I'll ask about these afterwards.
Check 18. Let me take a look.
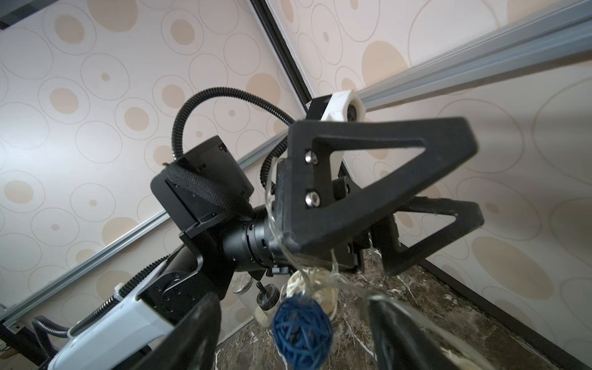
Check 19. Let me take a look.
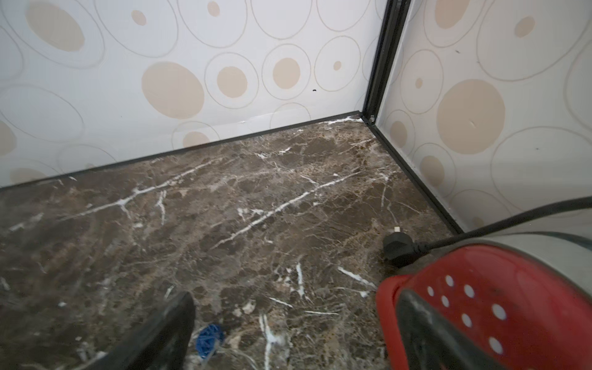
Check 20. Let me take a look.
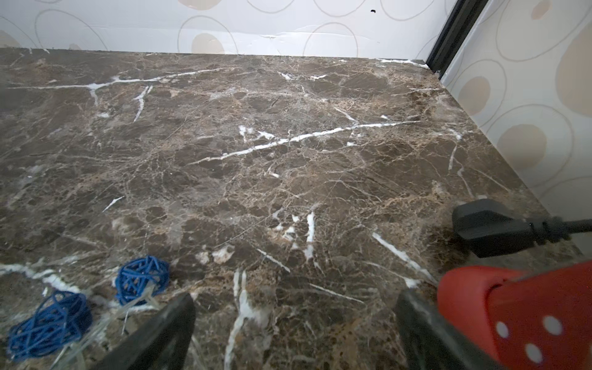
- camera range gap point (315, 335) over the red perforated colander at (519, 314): 1.5 inches
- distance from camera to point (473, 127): 10.4 inches
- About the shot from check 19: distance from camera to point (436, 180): 15.5 inches
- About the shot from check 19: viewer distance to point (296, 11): 14.2 inches
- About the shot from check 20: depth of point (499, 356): 3.9 inches
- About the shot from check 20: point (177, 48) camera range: 14.5 inches
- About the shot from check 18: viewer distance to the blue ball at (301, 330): 3.6 inches
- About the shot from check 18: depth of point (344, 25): 14.1 inches
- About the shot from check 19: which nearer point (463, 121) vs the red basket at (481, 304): The red basket at (481, 304)
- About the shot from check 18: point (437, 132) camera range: 3.2 inches
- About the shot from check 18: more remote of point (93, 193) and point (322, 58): Point (93, 193)
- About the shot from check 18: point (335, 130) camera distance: 4.1 inches
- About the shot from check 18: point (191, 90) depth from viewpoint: 23.0 inches
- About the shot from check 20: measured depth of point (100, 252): 6.1 inches
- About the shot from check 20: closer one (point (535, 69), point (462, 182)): Point (462, 182)
